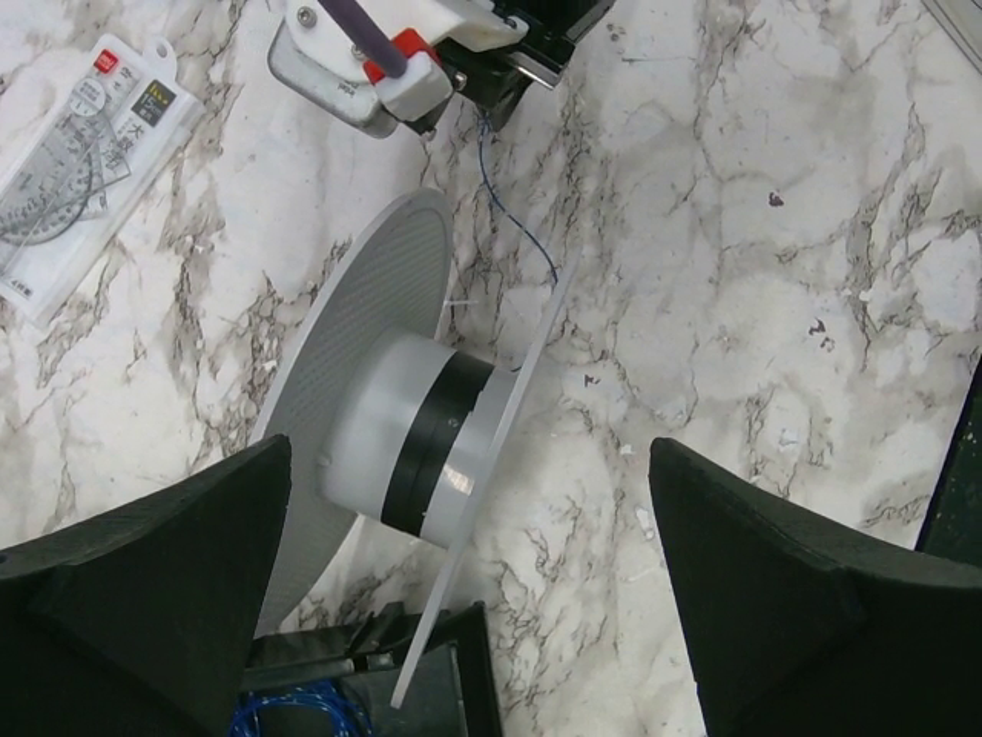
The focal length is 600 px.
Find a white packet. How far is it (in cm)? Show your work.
Pixel: (72, 188)
Opposite edges: (36, 137), (134, 206)
Apparent size = √((134 − 36)² + (206 − 137)²) = 120 px
Real size ≈ 8.0 cm
Depth = focal length × real size ÷ apparent size = 600 × 8.0 ÷ 120 = 40.0 cm
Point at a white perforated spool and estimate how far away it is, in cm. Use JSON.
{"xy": [390, 280], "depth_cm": 22.7}
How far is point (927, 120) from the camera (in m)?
0.351
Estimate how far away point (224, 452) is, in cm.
37.3
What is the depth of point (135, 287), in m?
0.379
